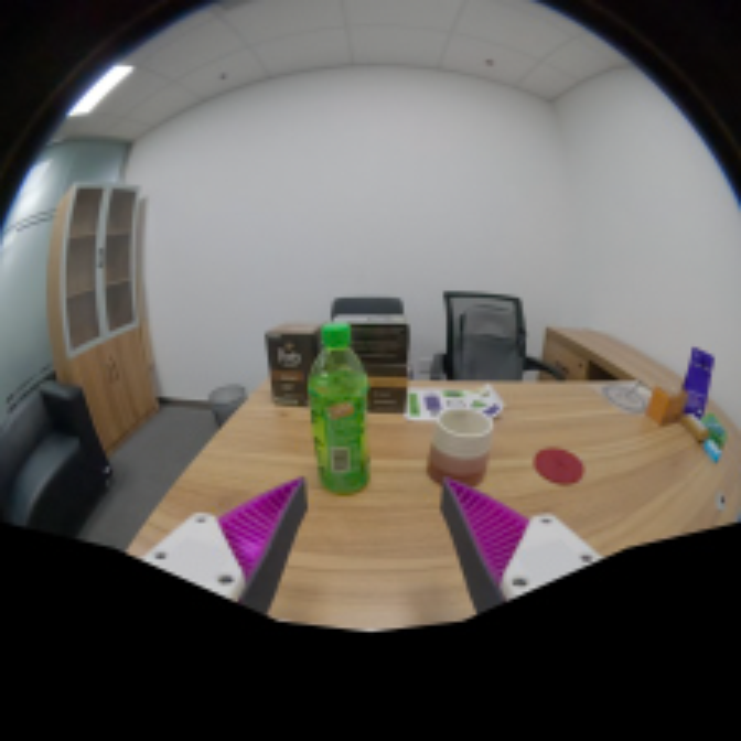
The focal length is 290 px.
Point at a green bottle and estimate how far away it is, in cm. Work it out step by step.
Location: (339, 382)
Edge pixels: (313, 409), (366, 407)
Size in the image = √((366 − 313)² + (409 − 407)²) = 53 px
Actual size ≈ 5.9 cm
Depth = focal length × actual size / size in the image = 290 × 5.9 / 53 = 32.3 cm
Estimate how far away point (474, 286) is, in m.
1.629
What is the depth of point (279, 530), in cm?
9.7
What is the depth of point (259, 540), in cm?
9.0
